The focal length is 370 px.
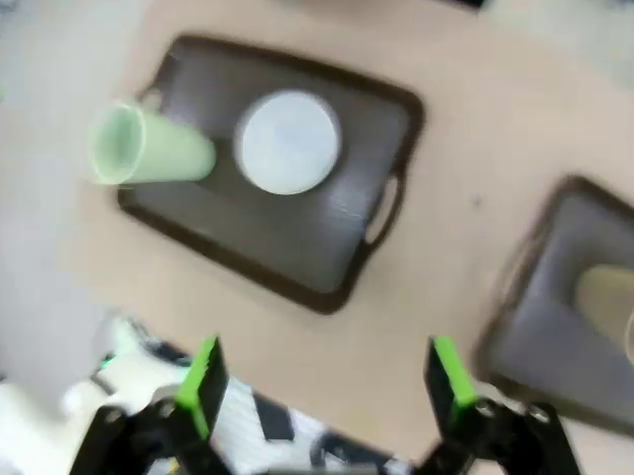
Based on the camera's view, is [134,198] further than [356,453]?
No

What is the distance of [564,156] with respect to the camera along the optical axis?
1.227 feet

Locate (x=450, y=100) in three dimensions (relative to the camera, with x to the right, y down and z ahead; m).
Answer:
(0.161, -0.167, 0.407)

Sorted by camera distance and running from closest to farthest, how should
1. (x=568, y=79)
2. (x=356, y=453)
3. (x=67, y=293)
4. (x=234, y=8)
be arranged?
(x=568, y=79) < (x=234, y=8) < (x=356, y=453) < (x=67, y=293)

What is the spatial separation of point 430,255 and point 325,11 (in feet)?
1.160

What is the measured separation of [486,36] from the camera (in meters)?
0.388

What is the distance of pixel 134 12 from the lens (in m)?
1.441

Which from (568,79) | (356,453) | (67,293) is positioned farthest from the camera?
(67,293)

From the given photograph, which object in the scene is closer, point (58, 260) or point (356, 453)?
point (356, 453)

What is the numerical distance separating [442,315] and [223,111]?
394 mm

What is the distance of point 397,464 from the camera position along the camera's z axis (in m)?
0.600

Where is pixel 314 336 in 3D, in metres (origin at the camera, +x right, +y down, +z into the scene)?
(-0.003, 0.129, 0.472)

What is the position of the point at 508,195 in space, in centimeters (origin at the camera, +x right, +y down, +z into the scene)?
(22.7, -5.1, 39.7)

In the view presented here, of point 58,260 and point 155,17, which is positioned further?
point 58,260

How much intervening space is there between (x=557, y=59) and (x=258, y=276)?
0.487m

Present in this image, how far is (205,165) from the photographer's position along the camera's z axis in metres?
0.466

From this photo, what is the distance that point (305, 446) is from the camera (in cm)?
65.0

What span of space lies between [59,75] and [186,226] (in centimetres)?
193.9

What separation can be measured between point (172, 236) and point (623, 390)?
0.688m

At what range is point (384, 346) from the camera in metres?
0.450

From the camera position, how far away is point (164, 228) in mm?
500

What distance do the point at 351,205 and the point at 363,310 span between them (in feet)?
0.430

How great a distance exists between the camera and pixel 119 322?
724 mm
